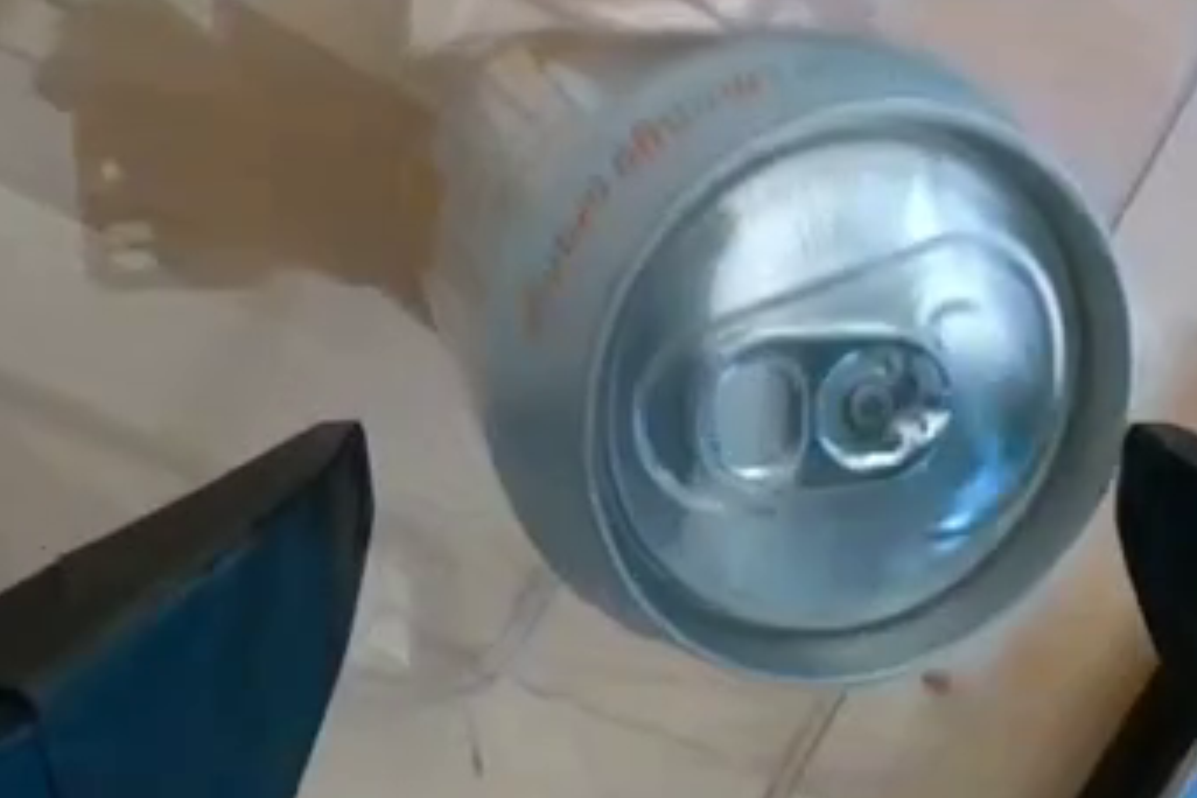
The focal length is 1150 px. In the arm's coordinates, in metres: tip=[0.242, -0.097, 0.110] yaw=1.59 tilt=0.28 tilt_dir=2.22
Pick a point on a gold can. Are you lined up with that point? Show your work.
Gold can: at (771, 369)
Going straight down, the gripper lands at: (766, 472)
Offset right in the image ~ 0.000 m
Offset up in the image ~ 0.011 m
Image right, in the arm's axes = (cos(yaw), sin(yaw)) = (cos(1.59), sin(1.59)) = (-0.019, 1.000)
Image up, in the arm's axes = (-sin(yaw), cos(yaw)) = (-1.000, -0.019)
Move = offset right * image right + offset up * image up = 0.000 * (-0.019, 1.000) + 0.011 * (-1.000, -0.019) = (-0.011, 0.000) m
New position = tip + move = (0.242, -0.097) + (-0.011, 0.000) = (0.231, -0.097) m
Length of the move = sqrt((-0.011)**2 + 0.000**2) = 0.011 m
Lined up (within 0.02 m)? 0.011 < 0.02, so yes
